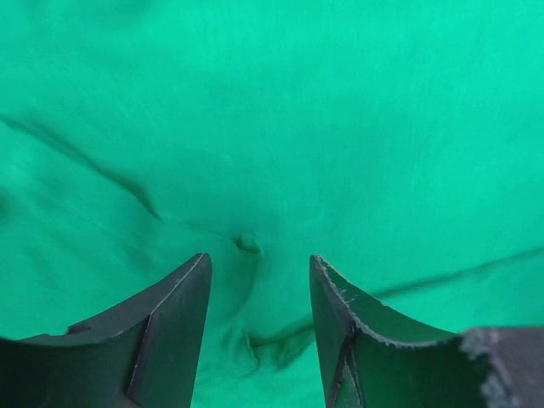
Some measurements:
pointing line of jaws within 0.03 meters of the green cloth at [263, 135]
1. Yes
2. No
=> 1.
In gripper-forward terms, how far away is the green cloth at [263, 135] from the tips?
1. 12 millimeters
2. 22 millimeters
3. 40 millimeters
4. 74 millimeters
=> 4.
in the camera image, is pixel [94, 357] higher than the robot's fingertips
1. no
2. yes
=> 1.
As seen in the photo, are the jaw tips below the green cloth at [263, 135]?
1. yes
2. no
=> 1.
